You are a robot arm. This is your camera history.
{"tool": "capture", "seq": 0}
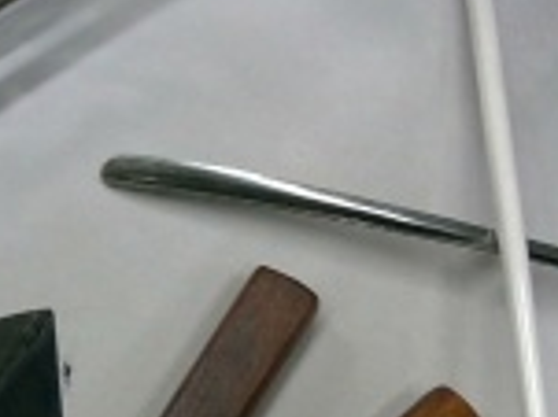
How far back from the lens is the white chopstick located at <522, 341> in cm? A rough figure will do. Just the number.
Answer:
18
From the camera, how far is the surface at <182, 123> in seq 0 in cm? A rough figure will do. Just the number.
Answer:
20
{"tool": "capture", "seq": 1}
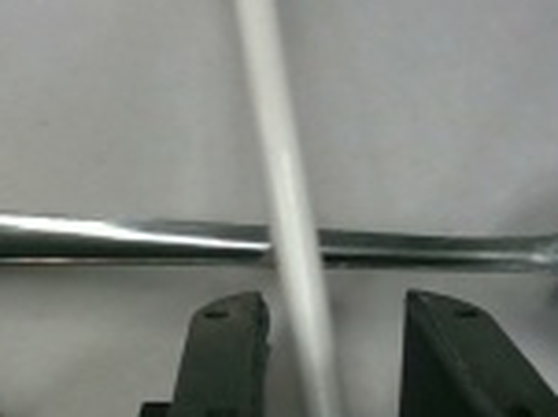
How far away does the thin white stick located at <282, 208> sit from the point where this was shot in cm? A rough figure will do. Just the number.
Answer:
12
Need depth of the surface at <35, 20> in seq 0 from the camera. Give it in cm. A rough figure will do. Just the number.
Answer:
21
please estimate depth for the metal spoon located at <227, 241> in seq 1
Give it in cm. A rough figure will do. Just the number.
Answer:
12
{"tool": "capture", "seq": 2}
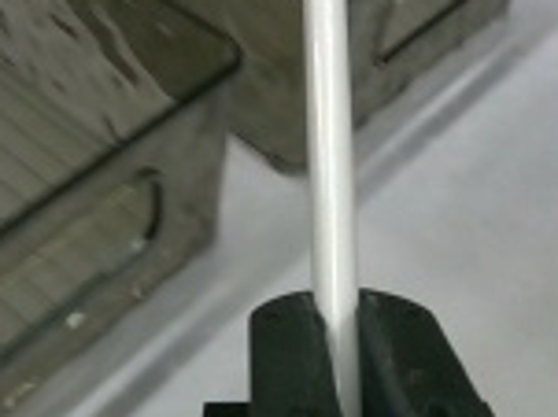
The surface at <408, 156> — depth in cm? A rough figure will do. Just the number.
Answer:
30
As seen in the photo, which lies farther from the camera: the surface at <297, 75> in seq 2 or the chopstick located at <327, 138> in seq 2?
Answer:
surface at <297, 75> in seq 2
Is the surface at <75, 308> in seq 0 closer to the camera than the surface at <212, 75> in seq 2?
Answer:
yes
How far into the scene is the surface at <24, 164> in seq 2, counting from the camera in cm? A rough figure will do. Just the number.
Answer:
28
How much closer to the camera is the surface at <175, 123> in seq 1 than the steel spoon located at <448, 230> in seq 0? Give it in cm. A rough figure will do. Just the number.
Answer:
6
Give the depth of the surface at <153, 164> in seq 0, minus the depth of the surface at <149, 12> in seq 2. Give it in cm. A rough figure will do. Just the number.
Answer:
-3
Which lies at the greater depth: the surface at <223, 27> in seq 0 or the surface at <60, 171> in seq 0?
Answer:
surface at <223, 27> in seq 0
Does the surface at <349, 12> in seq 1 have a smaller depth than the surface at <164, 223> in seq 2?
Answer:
yes
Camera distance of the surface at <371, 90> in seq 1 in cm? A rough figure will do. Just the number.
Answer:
14
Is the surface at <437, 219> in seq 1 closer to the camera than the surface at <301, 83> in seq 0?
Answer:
yes
